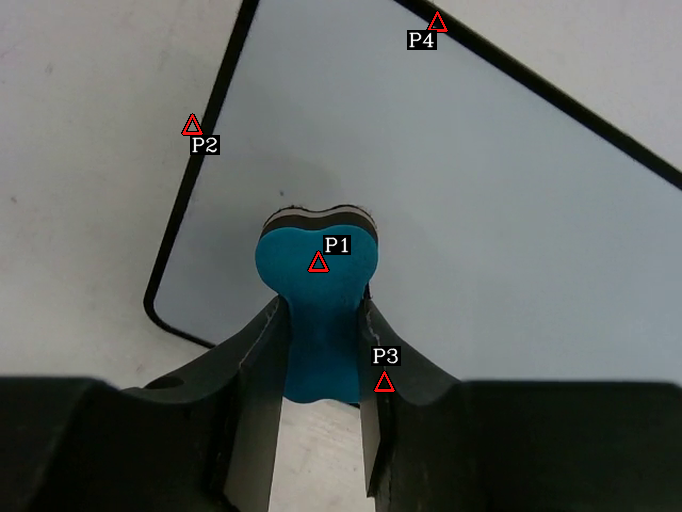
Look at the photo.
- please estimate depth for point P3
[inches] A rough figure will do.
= 3
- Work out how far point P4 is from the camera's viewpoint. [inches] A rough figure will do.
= 6
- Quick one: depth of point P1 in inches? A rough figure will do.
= 5
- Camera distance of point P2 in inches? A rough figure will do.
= 11
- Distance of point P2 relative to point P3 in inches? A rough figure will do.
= 10
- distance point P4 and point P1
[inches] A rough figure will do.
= 4
